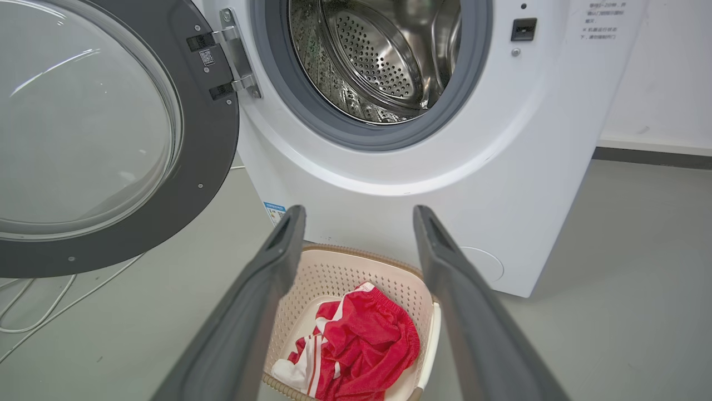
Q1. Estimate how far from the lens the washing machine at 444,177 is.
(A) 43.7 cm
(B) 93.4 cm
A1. (A) 43.7 cm

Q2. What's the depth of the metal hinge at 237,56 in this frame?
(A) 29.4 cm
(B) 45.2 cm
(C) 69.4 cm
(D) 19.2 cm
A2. (B) 45.2 cm

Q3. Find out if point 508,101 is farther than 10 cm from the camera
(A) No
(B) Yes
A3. (B) Yes

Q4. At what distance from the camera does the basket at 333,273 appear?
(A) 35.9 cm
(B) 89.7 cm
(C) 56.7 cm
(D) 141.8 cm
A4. (C) 56.7 cm

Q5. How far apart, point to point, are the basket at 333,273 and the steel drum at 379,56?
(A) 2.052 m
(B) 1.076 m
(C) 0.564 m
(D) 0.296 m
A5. (C) 0.564 m

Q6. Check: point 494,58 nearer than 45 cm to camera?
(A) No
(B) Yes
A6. (B) Yes

